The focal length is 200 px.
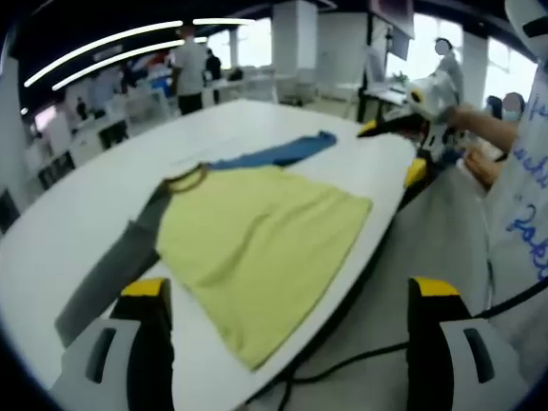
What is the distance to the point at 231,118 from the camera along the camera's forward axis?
912mm

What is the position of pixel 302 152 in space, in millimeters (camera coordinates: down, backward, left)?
(-154, -572, -81)

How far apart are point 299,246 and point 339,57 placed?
194.23 inches

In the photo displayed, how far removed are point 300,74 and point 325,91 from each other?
4.449ft

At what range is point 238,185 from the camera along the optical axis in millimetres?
465

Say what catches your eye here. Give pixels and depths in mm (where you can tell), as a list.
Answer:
- black cable [359,356]
- blue sleeve [276,152]: 582 mm
- grey sleeve [109,273]
- white table [62,211]

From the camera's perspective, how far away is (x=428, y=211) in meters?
0.269

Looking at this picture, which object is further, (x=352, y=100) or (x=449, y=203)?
(x=352, y=100)

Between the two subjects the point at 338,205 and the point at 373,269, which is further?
the point at 338,205

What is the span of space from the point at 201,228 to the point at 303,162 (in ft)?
1.080

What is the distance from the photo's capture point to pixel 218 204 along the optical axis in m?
0.415

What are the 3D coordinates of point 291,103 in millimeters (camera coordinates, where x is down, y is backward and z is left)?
(-1847, -3325, -296)

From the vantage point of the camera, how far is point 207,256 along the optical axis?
0.307 m

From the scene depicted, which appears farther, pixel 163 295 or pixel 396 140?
pixel 396 140

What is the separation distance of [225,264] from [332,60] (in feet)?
16.612

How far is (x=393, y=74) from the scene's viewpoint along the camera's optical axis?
2.470 meters

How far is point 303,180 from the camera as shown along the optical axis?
47.0 centimetres

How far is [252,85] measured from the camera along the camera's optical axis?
2.369m
